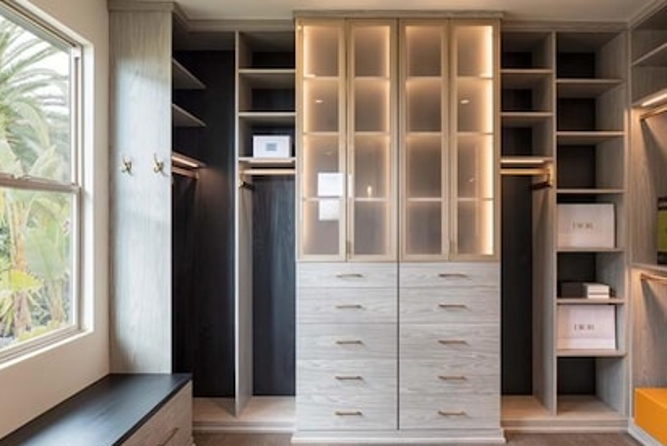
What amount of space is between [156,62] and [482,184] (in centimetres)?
208

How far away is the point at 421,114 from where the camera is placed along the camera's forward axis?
2.93 meters

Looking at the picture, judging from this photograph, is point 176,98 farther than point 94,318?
Yes

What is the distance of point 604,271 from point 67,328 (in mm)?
3300

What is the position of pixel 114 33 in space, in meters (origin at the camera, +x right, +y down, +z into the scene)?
(-1.29, -1.12, 2.88)

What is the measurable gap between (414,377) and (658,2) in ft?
8.49

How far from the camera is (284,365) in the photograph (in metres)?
3.42

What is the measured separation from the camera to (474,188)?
2906 millimetres

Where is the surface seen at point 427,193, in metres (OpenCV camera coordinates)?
(0.58, -0.18, 2.92)

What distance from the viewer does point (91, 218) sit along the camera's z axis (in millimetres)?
2753

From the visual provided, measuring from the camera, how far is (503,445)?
281 centimetres

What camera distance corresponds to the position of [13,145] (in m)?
2.22

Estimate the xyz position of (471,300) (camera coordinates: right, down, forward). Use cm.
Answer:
(83, 47, 285)

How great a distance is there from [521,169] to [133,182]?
8.13 feet

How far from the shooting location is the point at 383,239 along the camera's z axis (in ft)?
9.55

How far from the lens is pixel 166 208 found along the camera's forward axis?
2875 millimetres

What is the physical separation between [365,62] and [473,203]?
3.59 ft

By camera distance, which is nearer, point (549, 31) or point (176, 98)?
point (549, 31)

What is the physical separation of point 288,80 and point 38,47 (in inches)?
54.0

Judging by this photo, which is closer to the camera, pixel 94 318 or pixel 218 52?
pixel 94 318

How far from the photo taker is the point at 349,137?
2900 millimetres
